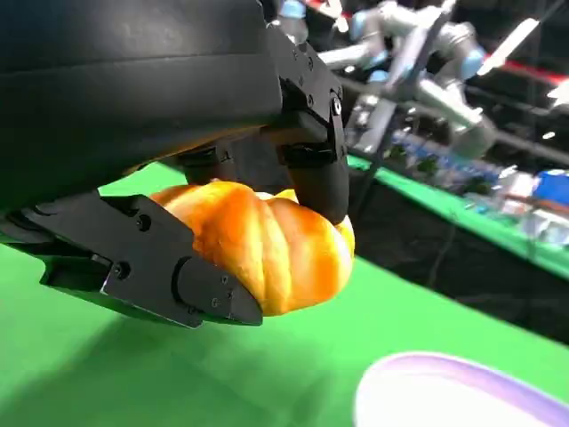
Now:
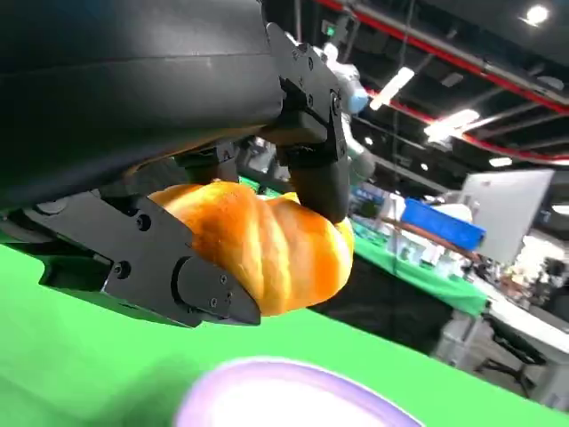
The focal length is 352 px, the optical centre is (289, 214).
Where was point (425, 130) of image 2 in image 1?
[552, 92]
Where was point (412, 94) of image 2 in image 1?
[535, 51]
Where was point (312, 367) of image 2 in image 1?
[482, 367]
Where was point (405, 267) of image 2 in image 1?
[545, 252]
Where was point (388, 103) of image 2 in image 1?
[501, 65]
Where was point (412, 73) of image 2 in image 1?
[535, 25]
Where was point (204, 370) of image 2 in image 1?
[355, 360]
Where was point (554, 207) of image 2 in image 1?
out of view
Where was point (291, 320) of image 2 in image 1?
[427, 308]
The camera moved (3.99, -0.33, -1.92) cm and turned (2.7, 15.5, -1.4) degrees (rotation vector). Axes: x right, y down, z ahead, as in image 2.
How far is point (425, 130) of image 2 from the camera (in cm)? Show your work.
In image 1: (552, 92)
Lens distortion: small
Without the rotation = (552, 92) rotated by (-2.7, -15.5, 1.4) degrees = (426, 130)
Disparity in x = 426 - 425 = 1 px, too small to triangulate
Depth by eye: about 614.8 cm
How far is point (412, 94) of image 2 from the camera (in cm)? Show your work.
In image 1: (535, 51)
Lens distortion: small
Without the rotation = (535, 51) rotated by (-2.7, -15.5, 1.4) degrees = (413, 94)
Disparity in x = 413 - 412 = 1 px, too small to triangulate
Depth by eye: about 581.2 cm
